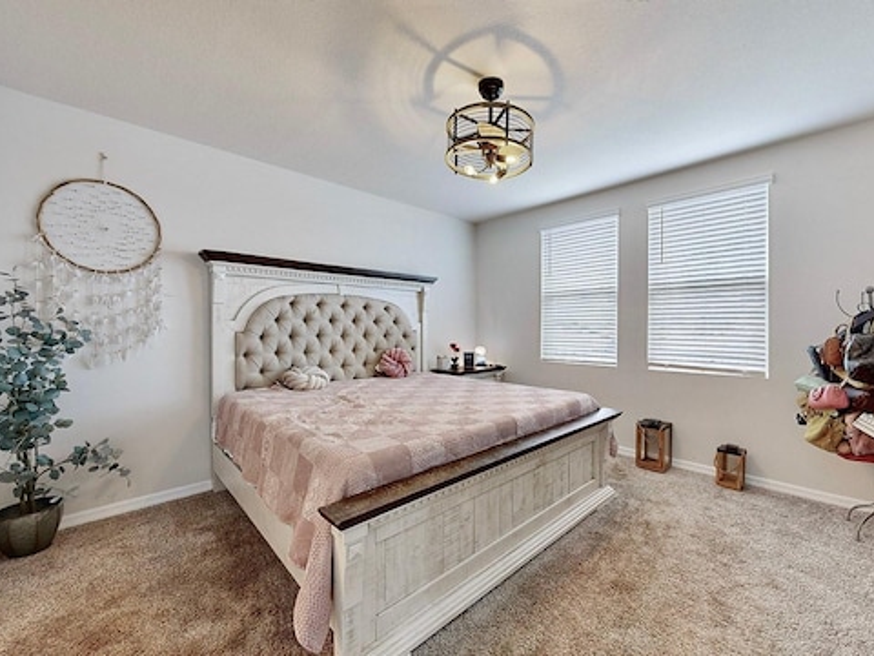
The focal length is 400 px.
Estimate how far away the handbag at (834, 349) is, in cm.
226.2
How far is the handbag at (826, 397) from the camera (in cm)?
216.2
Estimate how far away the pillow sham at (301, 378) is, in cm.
302.7
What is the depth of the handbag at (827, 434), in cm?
218.2
